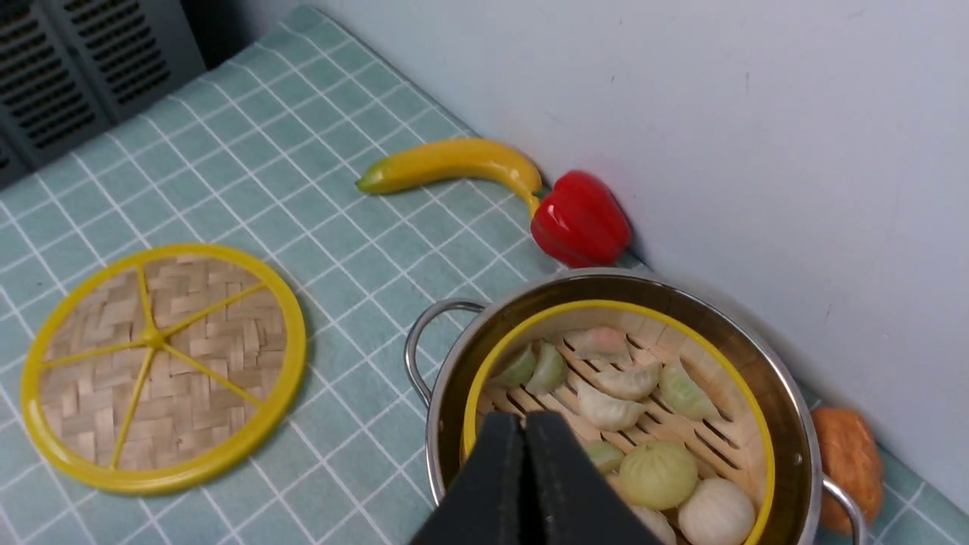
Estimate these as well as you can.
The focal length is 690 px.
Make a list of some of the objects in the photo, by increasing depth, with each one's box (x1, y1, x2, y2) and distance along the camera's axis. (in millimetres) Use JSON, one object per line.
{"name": "metal steamer pot", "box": [404, 268, 868, 545], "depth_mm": 471}
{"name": "yellow rimmed steamer basket", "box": [462, 300, 775, 545], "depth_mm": 493}
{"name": "dumpling", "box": [576, 382, 646, 431], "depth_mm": 505}
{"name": "dumpling", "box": [659, 360, 720, 421], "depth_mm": 514}
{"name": "dumpling", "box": [593, 361, 662, 400], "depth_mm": 516}
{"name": "dumpling", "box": [488, 343, 537, 388], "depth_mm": 524}
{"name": "dumpling", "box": [525, 341, 568, 396], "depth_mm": 527}
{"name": "dumpling", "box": [567, 326, 632, 366], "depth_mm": 538}
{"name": "round woven bamboo lid", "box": [23, 244, 306, 494], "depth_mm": 538}
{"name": "red bell pepper", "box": [531, 170, 631, 268], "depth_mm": 584}
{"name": "yellow banana", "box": [357, 139, 542, 217], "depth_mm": 659}
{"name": "black vented metal box", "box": [0, 0, 205, 186], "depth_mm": 834}

